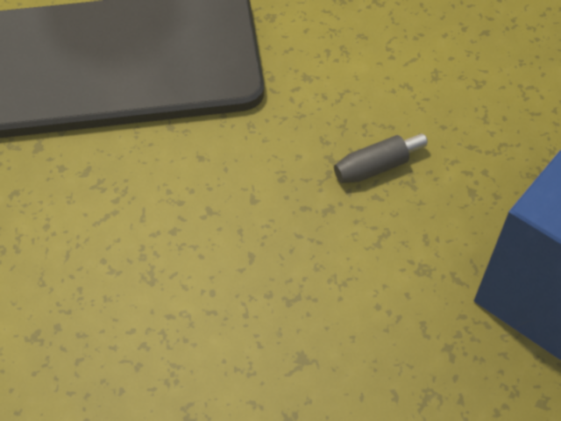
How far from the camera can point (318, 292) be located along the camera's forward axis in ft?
0.961

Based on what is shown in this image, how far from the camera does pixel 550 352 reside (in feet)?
0.908

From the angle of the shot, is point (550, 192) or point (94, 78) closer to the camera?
point (550, 192)

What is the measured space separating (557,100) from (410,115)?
6.4 cm

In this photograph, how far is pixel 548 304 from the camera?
260 mm

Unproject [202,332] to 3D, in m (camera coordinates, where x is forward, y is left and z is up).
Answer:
(0.285, 0.027, -0.043)

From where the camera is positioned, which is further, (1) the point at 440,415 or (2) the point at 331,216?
(2) the point at 331,216

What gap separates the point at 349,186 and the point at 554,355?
9.9 cm

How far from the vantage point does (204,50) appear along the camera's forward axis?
13.83 inches

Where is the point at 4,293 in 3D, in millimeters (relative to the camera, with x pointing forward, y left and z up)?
(294, 101, -30)

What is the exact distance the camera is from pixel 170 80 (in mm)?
342

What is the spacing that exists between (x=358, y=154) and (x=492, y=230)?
5.8cm

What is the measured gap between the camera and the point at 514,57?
0.358 meters

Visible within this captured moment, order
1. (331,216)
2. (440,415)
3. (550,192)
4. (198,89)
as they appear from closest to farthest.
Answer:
1. (550,192)
2. (440,415)
3. (331,216)
4. (198,89)

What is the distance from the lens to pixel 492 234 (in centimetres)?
30.6

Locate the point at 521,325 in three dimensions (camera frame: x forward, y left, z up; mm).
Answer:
(279, -83, -40)

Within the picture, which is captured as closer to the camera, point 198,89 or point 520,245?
point 520,245

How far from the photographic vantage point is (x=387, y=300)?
0.291 meters

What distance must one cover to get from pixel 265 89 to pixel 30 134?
0.100m

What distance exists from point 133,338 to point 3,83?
13.2cm

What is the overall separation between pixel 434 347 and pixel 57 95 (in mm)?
185

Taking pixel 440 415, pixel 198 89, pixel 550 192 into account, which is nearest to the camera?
pixel 550 192

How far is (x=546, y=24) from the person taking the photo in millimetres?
369
